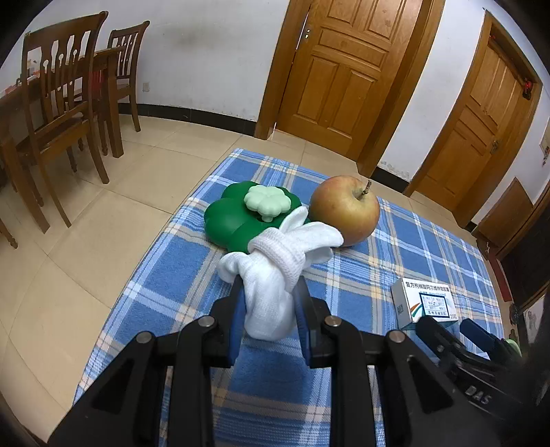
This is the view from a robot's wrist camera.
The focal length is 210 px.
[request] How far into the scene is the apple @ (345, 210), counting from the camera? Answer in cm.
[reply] 17.0 cm.
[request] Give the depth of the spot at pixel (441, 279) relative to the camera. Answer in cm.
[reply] 20.9 cm.
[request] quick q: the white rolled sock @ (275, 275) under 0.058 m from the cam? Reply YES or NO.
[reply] NO.
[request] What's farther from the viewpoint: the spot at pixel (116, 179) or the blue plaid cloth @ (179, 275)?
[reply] The spot at pixel (116, 179).
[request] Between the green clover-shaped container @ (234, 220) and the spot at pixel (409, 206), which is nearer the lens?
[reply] The green clover-shaped container @ (234, 220).
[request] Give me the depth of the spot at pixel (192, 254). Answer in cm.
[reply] 16.3 cm.
